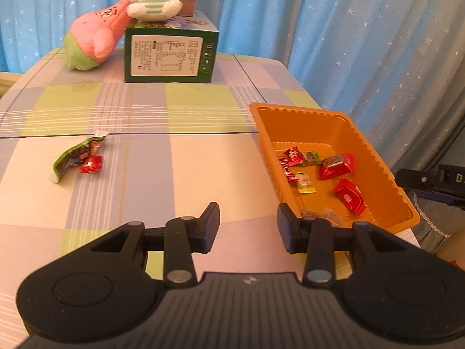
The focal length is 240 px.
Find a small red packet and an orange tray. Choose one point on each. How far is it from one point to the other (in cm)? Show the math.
Small red packet: at (347, 192), depth ≈ 36.3 cm
Orange tray: at (328, 133), depth ≈ 47.2 cm
Gap in the image plane ≈ 10.4 cm
Depth gap = 47.2 − 36.3 = 10.9 cm
Total distance = √(gap in the image plane² + depth gap²) = √(10.4² + 10.9²) = 15.1 cm
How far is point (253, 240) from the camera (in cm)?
28.9
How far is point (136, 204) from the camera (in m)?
0.282
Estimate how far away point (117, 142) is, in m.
0.345
